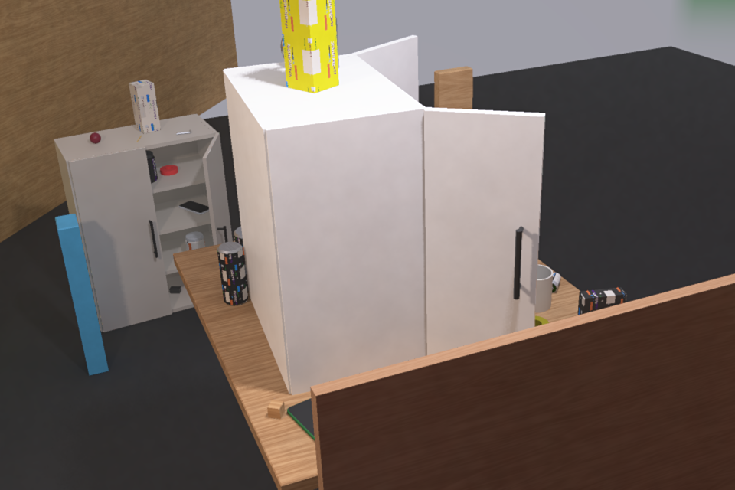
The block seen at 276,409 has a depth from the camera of 1.53 m.
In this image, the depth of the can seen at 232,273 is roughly 1.86 m.
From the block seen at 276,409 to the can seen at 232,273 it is 0.42 m.
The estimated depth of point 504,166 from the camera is 1.44 m.
